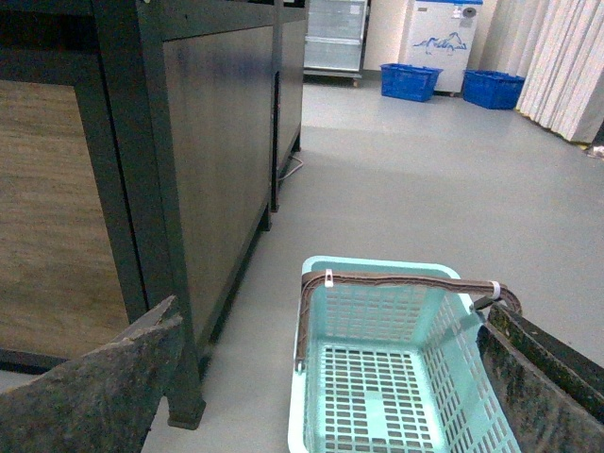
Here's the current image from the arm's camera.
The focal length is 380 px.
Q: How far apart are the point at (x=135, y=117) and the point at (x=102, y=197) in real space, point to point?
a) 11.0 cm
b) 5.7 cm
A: a)
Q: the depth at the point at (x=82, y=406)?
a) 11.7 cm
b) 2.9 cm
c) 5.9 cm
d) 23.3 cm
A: c)
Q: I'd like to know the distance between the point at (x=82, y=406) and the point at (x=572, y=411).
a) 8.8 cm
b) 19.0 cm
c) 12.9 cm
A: a)
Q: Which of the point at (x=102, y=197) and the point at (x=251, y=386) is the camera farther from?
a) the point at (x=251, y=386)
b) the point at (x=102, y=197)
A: a)
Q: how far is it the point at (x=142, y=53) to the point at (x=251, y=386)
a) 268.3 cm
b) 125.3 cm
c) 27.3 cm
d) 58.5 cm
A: d)
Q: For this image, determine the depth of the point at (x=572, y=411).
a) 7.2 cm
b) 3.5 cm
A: a)
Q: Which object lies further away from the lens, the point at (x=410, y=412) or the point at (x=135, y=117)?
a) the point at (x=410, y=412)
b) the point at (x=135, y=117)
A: a)
